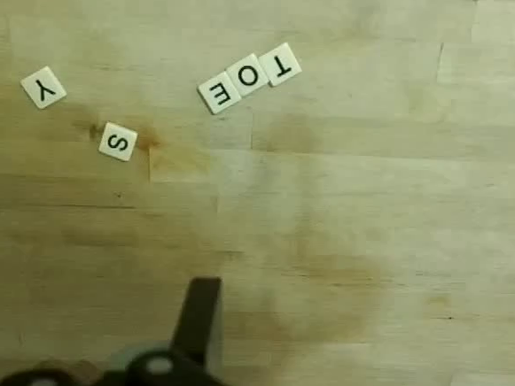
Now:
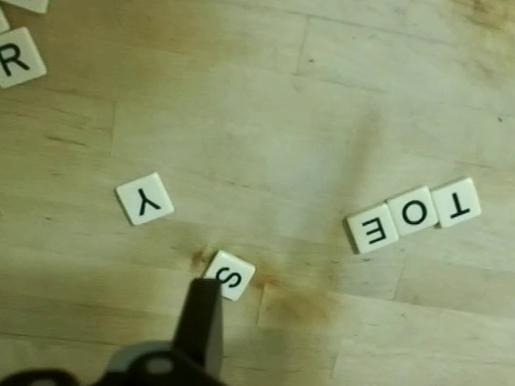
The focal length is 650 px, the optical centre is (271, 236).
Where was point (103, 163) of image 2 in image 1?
[8, 63]
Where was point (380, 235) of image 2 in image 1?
[226, 97]
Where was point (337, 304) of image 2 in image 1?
[208, 157]
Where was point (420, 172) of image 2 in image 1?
[247, 43]
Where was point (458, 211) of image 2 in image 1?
[282, 70]
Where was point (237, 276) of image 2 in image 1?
[123, 141]
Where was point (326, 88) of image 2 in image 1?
out of view
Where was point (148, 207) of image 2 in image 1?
[46, 94]
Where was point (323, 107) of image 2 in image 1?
[160, 0]
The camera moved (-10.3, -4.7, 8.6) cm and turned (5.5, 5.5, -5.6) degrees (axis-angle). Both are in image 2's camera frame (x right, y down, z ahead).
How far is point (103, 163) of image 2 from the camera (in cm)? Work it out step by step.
In image 1: (8, 63)
Lens distortion: small
Without the rotation = (8, 63) rotated by (-5.5, -5.5, 5.6) degrees = (-45, 94)
Disparity in x = -45 - 103 = -148 px
Pixels from centre = -45 - 271 = -316 px
Depth = (focal length * move right - pixels from centre * move ahead) / disparity = (650 * (-10.3) - (-316) * 8.6) / (-148) = (-6695 - (-2717.6)) / (-148) = -3977.4 / (-148) = 26.9 cm
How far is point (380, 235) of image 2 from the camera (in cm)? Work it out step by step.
In image 1: (226, 97)
Lens distortion: small
Without the rotation = (226, 97) rotated by (-5.5, -5.5, 5.6) degrees = (175, 153)
Disparity in x = 175 - 380 = -205 px
Pixels from centre = 175 - 271 = -96 px
Depth = (focal length * move right - pixels from centre * move ahead) / disparity = (650 * (-10.3) - (-96) * 8.6) / (-205) = (-6695 - (-825.6)) / (-205) = -5869.4 / (-205) = 28.6 cm
